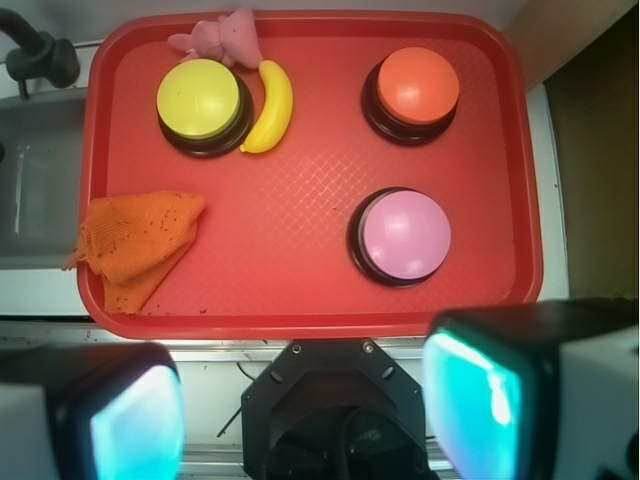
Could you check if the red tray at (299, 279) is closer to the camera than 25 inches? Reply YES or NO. YES.
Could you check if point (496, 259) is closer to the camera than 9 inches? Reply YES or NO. NO.
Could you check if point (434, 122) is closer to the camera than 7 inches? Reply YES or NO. NO.
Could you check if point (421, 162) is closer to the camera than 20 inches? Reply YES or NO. YES.
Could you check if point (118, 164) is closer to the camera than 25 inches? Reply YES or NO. YES.
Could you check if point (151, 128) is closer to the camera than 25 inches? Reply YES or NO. YES.
